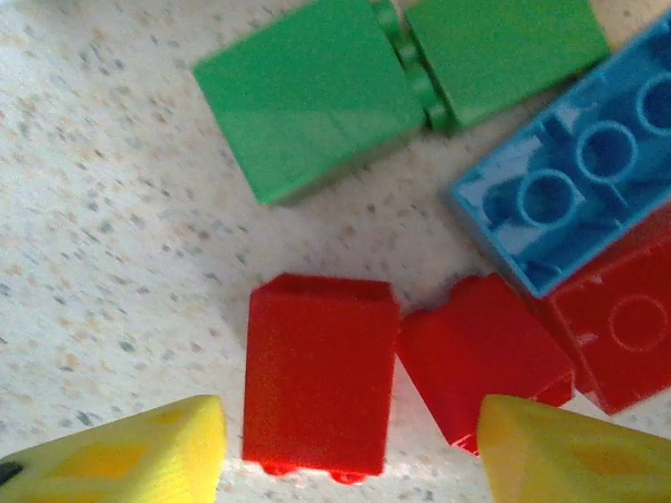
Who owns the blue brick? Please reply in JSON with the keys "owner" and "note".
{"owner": null, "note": "I can't tell from the photo who owns the blue brick."}

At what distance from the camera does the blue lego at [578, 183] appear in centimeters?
Around 9.5 centimeters

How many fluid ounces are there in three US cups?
24 fluid ounces

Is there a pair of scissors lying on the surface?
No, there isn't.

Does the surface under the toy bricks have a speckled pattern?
Yes, it's speckled.

